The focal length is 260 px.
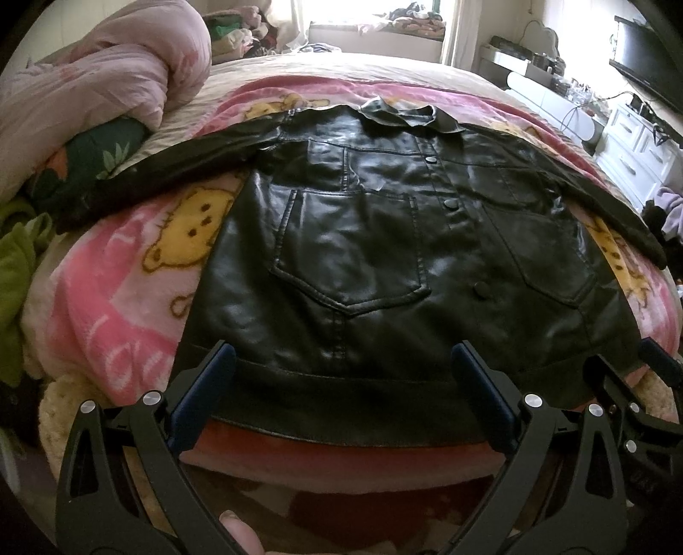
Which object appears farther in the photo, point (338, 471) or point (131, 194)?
point (131, 194)

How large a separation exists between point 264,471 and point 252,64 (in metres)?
1.661

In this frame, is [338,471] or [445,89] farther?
[445,89]

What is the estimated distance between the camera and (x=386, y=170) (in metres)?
0.307

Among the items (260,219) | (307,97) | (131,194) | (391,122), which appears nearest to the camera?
(260,219)

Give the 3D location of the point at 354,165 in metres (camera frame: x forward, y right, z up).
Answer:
(0.306, 0.016, 0.132)

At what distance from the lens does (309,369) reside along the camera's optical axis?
155 mm

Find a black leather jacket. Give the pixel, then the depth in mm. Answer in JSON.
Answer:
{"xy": [354, 239], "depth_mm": 224}

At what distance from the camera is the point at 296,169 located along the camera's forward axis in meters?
0.295

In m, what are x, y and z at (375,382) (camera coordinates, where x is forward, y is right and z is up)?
(0.152, 0.021, -0.068)

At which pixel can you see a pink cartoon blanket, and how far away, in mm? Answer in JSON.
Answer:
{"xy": [128, 273], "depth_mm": 212}

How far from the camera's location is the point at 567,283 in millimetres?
199

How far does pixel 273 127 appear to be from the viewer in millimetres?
353

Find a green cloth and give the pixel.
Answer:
[17,273]

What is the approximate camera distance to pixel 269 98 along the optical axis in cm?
54.3

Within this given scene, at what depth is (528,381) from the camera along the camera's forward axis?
0.460ft

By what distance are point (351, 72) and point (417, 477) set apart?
1.110m

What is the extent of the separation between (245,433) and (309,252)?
0.473ft

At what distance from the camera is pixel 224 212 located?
0.865 feet

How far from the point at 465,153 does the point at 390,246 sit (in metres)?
0.264
